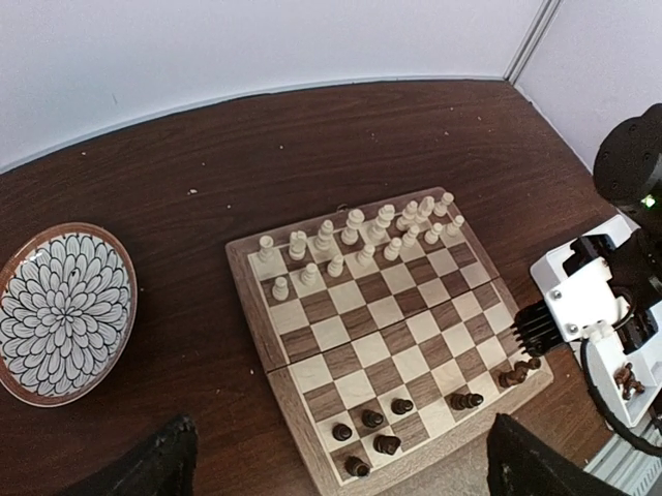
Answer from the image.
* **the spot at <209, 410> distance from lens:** 295 mm
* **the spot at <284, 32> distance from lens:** 473 mm
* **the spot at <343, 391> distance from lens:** 302 mm
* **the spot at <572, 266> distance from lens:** 236 mm
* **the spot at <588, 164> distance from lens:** 650 mm
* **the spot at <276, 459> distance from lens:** 284 mm
